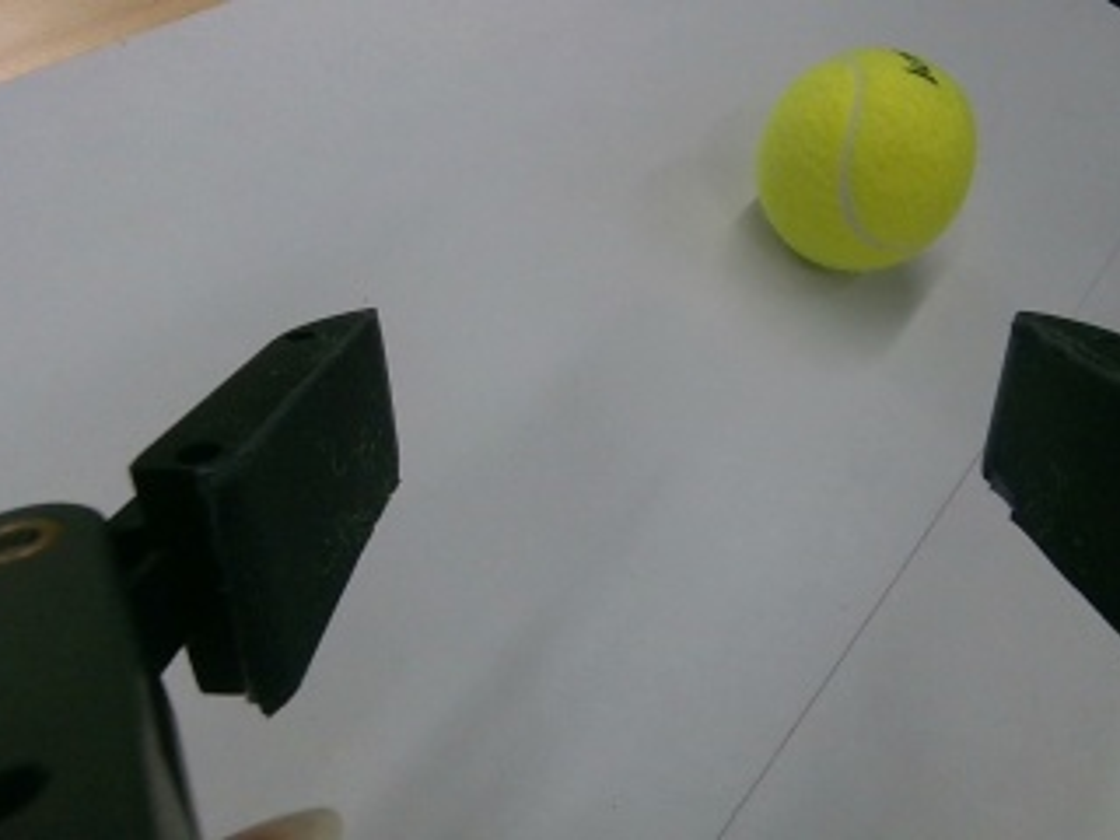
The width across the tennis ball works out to 6.3 cm.
